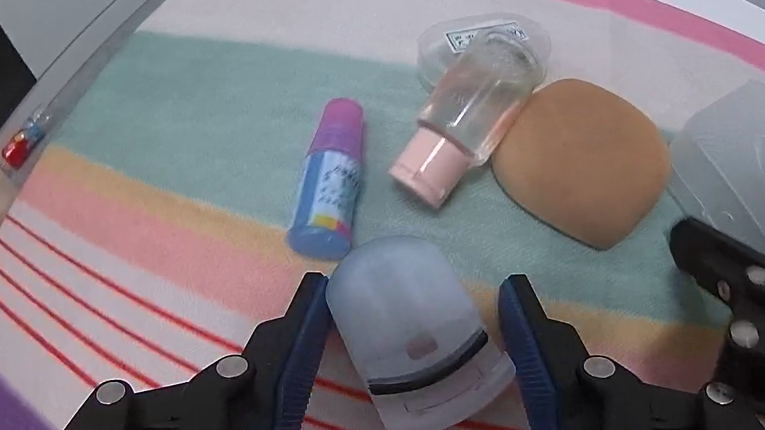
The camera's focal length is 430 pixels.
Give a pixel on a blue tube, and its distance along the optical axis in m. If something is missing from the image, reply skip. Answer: 329,188, 0.13 meters
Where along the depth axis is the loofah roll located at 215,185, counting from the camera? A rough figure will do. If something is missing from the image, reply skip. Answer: skip
